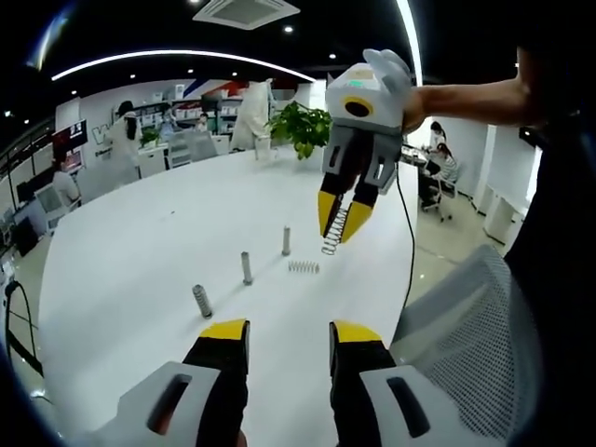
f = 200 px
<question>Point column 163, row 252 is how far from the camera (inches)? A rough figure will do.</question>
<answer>Around 13 in.</answer>
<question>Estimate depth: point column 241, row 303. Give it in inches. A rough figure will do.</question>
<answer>Around 10 in.</answer>
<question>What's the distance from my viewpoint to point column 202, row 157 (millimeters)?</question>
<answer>Around 2267 mm.</answer>
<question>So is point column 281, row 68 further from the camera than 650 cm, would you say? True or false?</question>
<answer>False.</answer>
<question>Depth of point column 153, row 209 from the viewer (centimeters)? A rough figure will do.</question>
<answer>Around 50 cm.</answer>
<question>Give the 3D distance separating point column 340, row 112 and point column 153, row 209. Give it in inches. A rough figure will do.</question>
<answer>Around 23 in.</answer>
